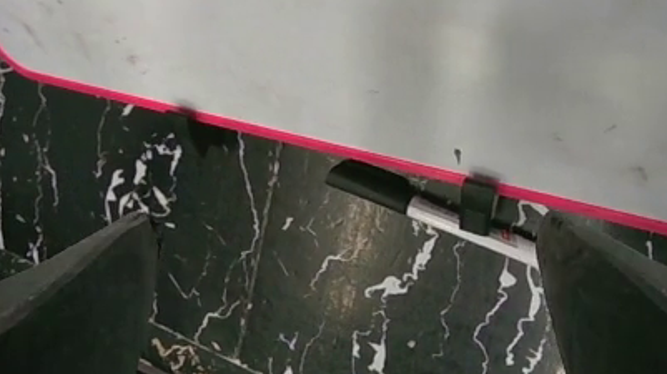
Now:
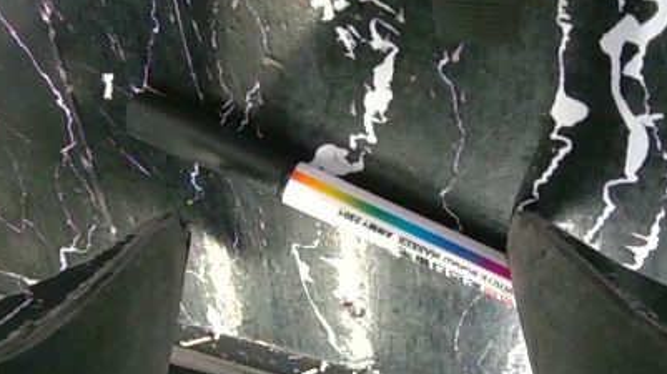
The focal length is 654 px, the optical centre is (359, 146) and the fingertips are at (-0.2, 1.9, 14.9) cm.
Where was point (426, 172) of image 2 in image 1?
[437, 299]
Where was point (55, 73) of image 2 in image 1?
[261, 211]
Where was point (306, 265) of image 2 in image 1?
[358, 346]
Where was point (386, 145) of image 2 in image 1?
[421, 282]
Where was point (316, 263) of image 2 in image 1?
[365, 345]
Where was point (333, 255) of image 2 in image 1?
[376, 341]
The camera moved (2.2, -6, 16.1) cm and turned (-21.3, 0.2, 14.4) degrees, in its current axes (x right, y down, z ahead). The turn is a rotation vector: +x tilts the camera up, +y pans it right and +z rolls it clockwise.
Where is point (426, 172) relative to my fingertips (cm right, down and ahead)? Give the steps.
In image 1: (437, 299)
Lens distortion: small
With the camera's turn undone = (437, 299) rotated by (21.3, -0.2, -14.4) degrees = (439, 31)
Disparity in y = 31 − 172 = -141 px
Pixels from centre = 31 − 146 = -115 px
Depth = (focal length × move down − pixels from centre × move ahead) ÷ disparity = (654 × (-6) − (-115) × 16.1) ÷ (-141) = (-3924 − (-1851.5)) ÷ (-141) = -2072.5 ÷ (-141) = 14.7 cm
Right of the camera = (x − centre x) × depth ÷ focal length = (426 − 359) × 14.7 ÷ 654 = 1.5 cm
Down from the camera = (y − centre y) × depth ÷ focal length = (172 − 146) × 14.7 ÷ 654 = 0.6 cm
Offset = (right, down, depth) − fingertips = (1.5, 0.6, 14.7) − (-0.2, 1.9, 14.9) = (1.7, -1.3, -0.2) cm
Between the fingers? maybe
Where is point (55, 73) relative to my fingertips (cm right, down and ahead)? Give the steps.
In image 1: (261, 211)
Lens distortion: small
With the camera's turn undone = (261, 211) rotated by (21.3, -0.2, -14.4) degrees = (245, -10)
Disparity in x = 245 − 55 = 190 px
Pixels from centre = 245 − 359 = -114 px
Depth = (focal length × move right − pixels from centre × move ahead) ÷ disparity = (654 × 2.2 − (-114) × 16.1) ÷ 190 = (1438.8 − (-1835.4)) ÷ 190 = 3274.2 ÷ 190 = 17.2 cm
Right of the camera = (x − centre x) × depth ÷ focal length = (55 − 359) × 17.2 ÷ 654 = -8.0 cm
Down from the camera = (y − centre y) × depth ÷ focal length = (73 − 146) × 17.2 ÷ 654 = -1.9 cm
Offset = (right, down, depth) − fingertips = (-8.0, -1.9, 17.2) − (-0.2, 1.9, 14.9) = (-7.8, -3.8, 2.3) cm
Between the fingers? no
